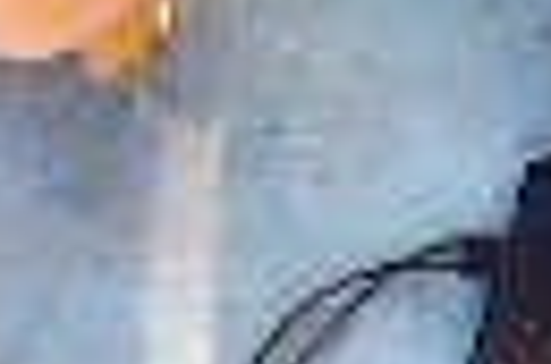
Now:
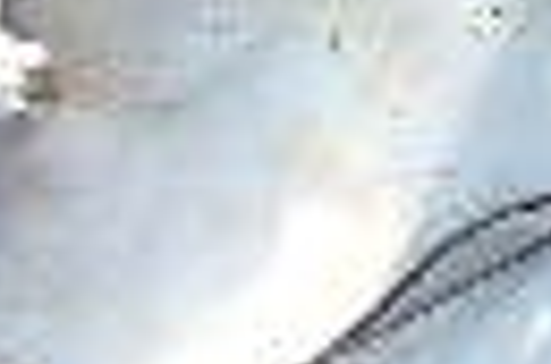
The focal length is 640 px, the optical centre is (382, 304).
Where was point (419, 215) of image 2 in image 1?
[230, 345]
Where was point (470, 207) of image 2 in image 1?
[270, 319]
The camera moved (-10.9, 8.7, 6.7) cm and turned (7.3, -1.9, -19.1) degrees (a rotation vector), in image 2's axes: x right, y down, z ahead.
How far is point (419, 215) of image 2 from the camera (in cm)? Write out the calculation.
Same point in image 1: (230, 345)
Lens distortion: small
Corrected for the turn = (230, 345) rotated by (-7.3, 1.9, 19.1) degrees = (232, 377)
Shift in x = 232 - 419 = -187 px
Pixels from centre = 232 - 382 = -150 px
Depth = (focal length · move right - pixels from centre · move ahead) / shift = (640 · (-10.9) - (-150) · 6.7) / (-187) = (-6976 - (-1005)) / (-187) = -5971 / (-187) = 31.9 cm
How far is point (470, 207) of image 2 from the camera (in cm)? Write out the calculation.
Same point in image 1: (270, 319)
Lens distortion: small
Corrected for the turn = (270, 319) rotated by (-7.3, 1.9, 19.1) degrees = (278, 365)
Shift in x = 278 - 470 = -192 px
Pixels from centre = 278 - 382 = -104 px
Depth = (focal length · move right - pixels from centre · move ahead) / shift = (640 · (-10.9) - (-104) · 6.7) / (-192) = (-6976 - (-696.8)) / (-192) = -6279.2 / (-192) = 32.7 cm
